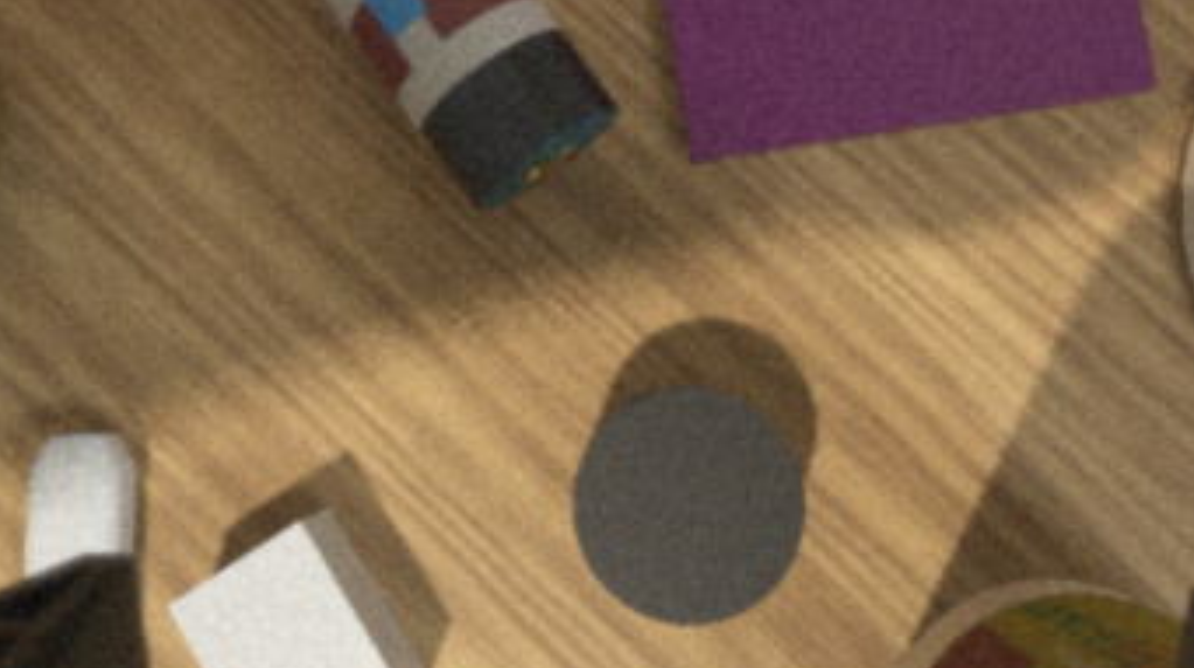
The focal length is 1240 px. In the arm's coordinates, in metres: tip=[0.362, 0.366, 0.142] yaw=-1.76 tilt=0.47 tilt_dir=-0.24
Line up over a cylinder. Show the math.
Cylinder: at (688, 505)
Spot straight below the gripper: (637, 490)
Offset right in the picture ≈ 0.009 m
Offset up in the picture ≈ -0.002 m
Picture right, in the arm's axes = (cos(yaw), sin(yaw)) = (cos(-1.76), sin(-1.76)) = (-0.188, -0.982)
Picture up, in the arm's axes = (-sin(yaw), cos(yaw)) = (0.982, -0.188)
Move = offset right × picture right + offset up × picture up = 0.009 × (-0.188, -0.982) + (-0.002) × (0.982, -0.188) = (-0.004, -0.008) m
New position = tip + move = (0.362, 0.366) + (-0.004, -0.008) = (0.358, 0.358) m
Length of the move = √((-0.004)² + (-0.008)²) = 0.009 m
Lined up before the move (within 0.02 m)? 0.009 < 0.02, so yes
